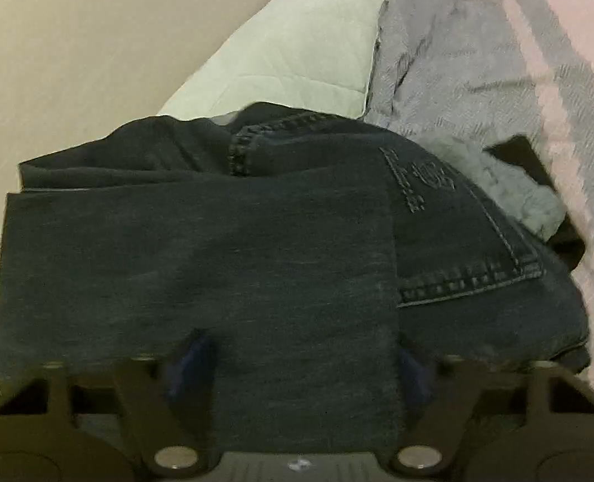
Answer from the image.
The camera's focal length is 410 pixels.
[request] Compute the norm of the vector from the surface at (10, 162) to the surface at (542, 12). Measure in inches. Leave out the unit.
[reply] 36.6
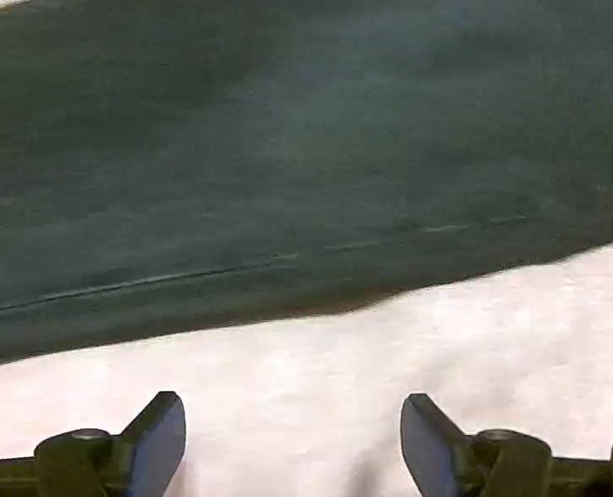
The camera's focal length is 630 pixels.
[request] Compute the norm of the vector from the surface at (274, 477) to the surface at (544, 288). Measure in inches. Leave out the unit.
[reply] 5.2
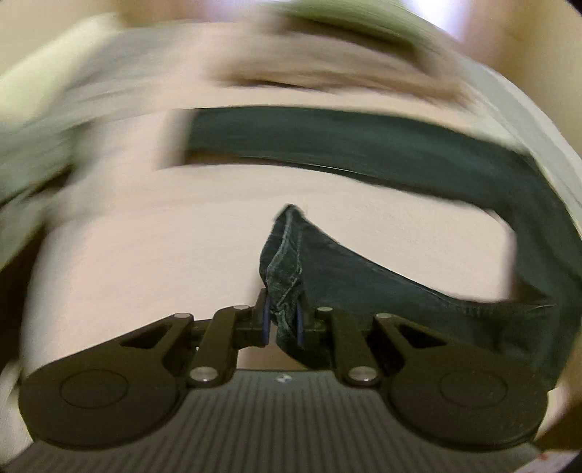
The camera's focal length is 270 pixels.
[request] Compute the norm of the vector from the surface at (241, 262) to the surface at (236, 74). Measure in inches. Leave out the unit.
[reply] 20.2
